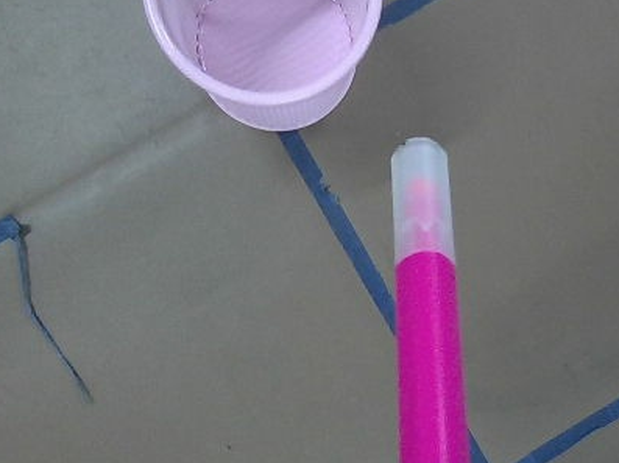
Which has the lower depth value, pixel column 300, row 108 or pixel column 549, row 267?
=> pixel column 300, row 108
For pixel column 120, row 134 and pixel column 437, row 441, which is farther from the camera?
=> pixel column 120, row 134
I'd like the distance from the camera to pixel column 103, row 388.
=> 383 millimetres
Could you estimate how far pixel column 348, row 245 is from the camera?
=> 381 millimetres
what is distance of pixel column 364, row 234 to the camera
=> 381 millimetres
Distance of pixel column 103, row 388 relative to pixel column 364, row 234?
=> 156 millimetres
